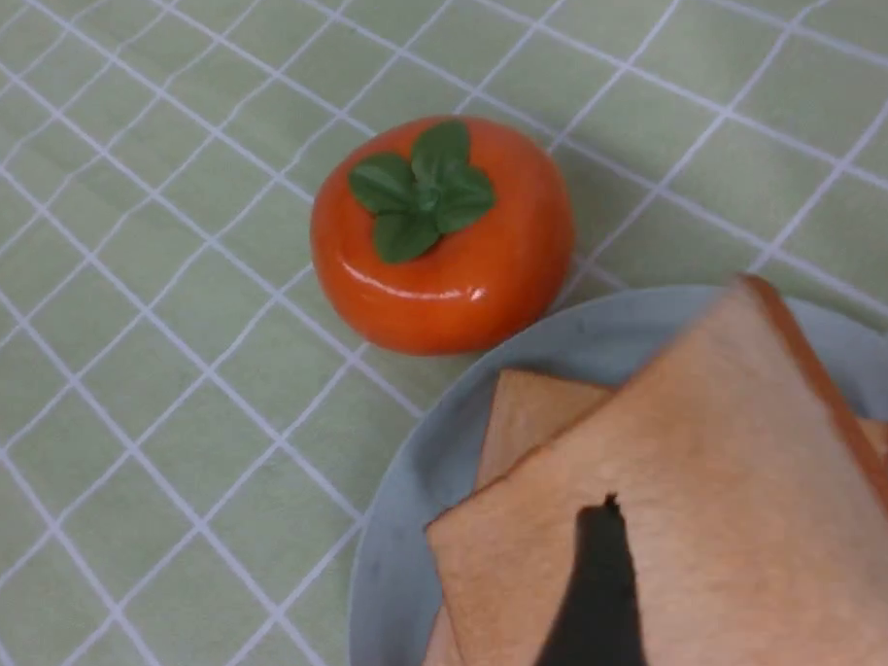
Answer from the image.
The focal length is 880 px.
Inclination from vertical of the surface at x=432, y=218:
78 degrees
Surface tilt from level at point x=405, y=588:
29 degrees
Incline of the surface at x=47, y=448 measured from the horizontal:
0 degrees
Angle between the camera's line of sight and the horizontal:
54 degrees
